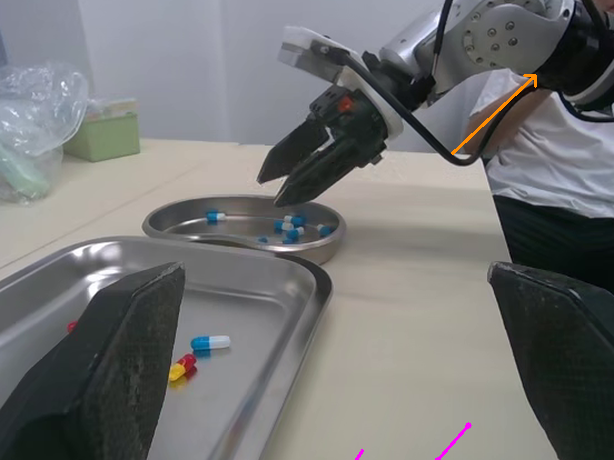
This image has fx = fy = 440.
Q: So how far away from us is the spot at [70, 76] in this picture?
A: 64.5 cm
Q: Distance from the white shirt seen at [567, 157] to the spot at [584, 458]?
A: 103.5 cm
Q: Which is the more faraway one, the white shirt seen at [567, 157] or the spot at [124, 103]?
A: The white shirt seen at [567, 157]
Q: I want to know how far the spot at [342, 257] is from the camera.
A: 36.3 cm
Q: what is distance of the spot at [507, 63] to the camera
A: 31.4 cm
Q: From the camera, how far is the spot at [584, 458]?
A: 6.9 cm
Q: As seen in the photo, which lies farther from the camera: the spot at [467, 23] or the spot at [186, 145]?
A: The spot at [186, 145]
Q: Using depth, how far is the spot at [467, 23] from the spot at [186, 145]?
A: 58.6 cm
